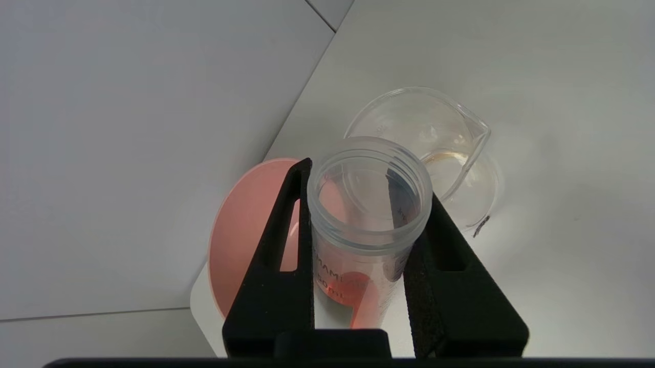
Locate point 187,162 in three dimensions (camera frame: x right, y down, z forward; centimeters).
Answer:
(-14.2, -2.0, 34.0)

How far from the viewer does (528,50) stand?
26.4 centimetres

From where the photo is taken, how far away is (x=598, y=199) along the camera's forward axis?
0.716 ft

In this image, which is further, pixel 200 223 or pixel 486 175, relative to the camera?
pixel 200 223

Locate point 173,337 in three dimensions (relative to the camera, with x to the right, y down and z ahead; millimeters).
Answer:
(-204, 211, 443)

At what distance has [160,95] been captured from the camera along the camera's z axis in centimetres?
29.2

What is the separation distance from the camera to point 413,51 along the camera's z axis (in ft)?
1.061

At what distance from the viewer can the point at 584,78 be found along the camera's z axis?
23.8 centimetres

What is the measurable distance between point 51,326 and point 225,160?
234 mm

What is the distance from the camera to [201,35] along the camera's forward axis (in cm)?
29.2

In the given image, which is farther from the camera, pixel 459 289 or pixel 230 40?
pixel 230 40

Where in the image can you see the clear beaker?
(460, 138)

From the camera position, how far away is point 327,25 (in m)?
0.376

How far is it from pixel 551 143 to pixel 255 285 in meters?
0.252

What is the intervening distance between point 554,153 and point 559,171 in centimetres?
1.4

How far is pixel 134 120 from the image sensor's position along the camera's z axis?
0.288 meters

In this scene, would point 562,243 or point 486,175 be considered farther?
point 486,175

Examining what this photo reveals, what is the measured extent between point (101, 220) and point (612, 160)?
415 mm
